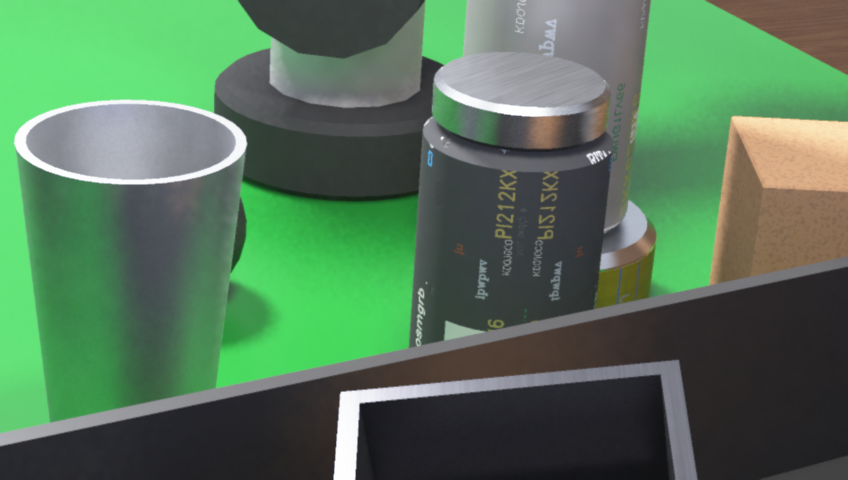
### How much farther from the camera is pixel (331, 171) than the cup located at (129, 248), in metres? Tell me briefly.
Roughly 0.262m.

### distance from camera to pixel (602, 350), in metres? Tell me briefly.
I'd estimate 0.576m.

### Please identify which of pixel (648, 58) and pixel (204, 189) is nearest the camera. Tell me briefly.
Pixel (204, 189), I think.

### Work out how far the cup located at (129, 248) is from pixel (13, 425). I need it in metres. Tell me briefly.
Just about 0.114m.

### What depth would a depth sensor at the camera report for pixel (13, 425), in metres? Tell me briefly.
Its depth is about 0.642m.

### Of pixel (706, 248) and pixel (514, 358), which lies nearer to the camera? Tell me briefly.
Pixel (514, 358) is closest.

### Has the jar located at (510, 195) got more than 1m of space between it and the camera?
No

